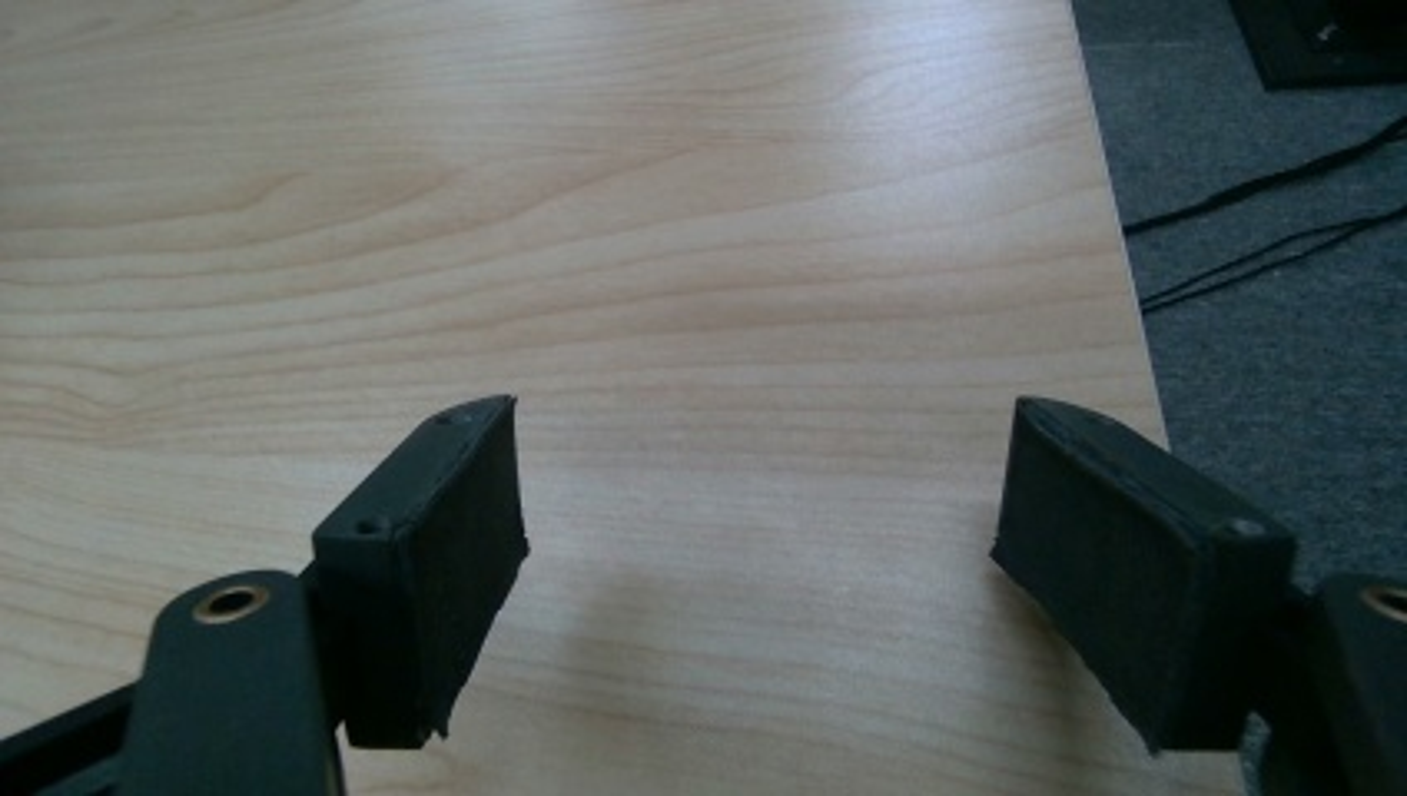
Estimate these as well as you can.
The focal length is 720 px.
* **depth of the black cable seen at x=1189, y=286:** 92.8 cm
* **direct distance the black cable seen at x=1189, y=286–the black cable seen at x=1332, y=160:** 30.6 cm
